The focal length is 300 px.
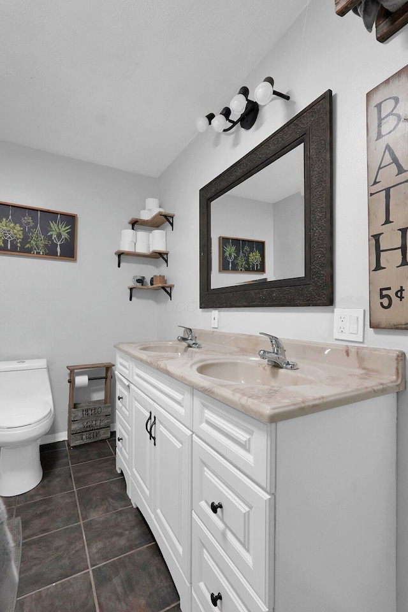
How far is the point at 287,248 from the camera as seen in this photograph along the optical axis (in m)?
1.40

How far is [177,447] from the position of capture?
1.11 meters

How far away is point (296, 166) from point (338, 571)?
143 cm

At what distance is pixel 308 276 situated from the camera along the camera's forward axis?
1.27m

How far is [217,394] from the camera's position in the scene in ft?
2.71

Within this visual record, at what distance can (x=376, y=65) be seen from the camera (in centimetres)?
102

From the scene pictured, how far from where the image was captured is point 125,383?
70.8 inches

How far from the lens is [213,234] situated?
1.97 meters

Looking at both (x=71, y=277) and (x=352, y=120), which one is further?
(x=71, y=277)

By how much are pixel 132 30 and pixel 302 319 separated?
158 centimetres

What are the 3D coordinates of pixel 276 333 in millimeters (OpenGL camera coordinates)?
(356, -135, -1460)

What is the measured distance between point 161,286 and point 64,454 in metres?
1.50

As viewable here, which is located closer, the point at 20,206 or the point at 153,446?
the point at 153,446

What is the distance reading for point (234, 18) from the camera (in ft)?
4.47

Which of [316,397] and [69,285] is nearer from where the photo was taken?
[316,397]

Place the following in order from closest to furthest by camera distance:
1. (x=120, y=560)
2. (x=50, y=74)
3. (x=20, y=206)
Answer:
(x=120, y=560) → (x=50, y=74) → (x=20, y=206)

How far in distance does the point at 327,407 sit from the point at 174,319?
1908mm

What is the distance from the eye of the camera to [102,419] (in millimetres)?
2498

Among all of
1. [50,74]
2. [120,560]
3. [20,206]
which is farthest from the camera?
[20,206]

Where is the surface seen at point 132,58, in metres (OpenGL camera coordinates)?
(-0.38, 1.30, -1.58)

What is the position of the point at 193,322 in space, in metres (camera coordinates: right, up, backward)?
(-0.08, -0.13, -2.23)

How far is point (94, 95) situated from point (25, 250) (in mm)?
1250

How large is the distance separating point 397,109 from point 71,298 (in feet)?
8.02
